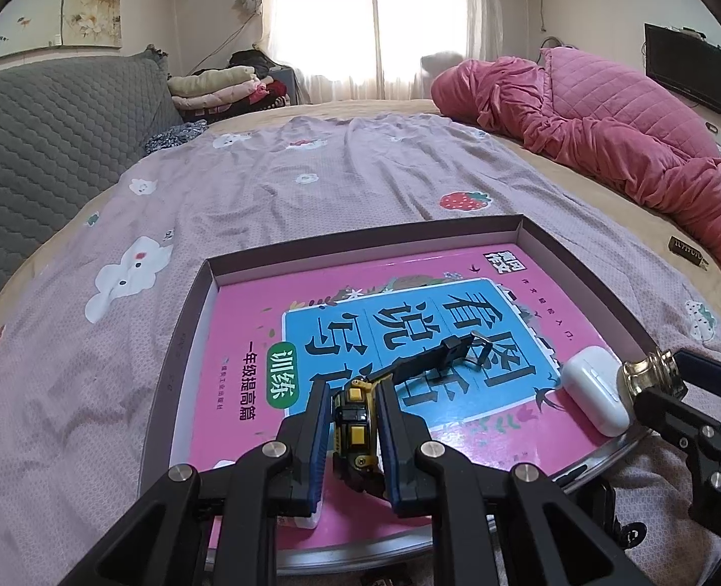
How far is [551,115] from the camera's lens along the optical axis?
0.613 meters

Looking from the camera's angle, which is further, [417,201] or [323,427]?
[417,201]

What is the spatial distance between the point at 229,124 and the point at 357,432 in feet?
4.806

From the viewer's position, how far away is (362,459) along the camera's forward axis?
0.105 meters

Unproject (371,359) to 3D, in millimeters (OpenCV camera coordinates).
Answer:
(6, 40, 185)

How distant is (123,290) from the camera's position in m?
0.258

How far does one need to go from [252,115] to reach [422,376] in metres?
1.564

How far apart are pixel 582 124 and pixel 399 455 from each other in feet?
2.728

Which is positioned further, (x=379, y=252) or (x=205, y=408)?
(x=379, y=252)

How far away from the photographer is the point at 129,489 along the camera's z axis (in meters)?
0.114

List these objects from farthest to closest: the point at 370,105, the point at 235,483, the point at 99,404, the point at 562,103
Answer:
the point at 370,105 → the point at 562,103 → the point at 99,404 → the point at 235,483

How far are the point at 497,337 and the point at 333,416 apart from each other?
0.420 ft

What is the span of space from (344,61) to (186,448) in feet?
9.371

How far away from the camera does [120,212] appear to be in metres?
0.405

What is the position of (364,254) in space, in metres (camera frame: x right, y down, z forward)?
(0.003, -0.033, 0.265)

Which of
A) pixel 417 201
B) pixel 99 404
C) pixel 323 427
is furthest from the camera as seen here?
pixel 417 201

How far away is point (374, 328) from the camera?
205 mm

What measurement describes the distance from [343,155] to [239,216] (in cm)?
24.4

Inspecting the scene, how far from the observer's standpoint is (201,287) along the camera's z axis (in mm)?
221

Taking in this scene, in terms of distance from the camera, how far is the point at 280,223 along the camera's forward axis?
1.145ft

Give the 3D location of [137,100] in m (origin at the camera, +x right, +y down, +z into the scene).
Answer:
(-0.942, -0.846, 0.868)

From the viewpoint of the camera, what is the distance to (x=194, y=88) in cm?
126.2

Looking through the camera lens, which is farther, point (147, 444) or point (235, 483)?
point (147, 444)
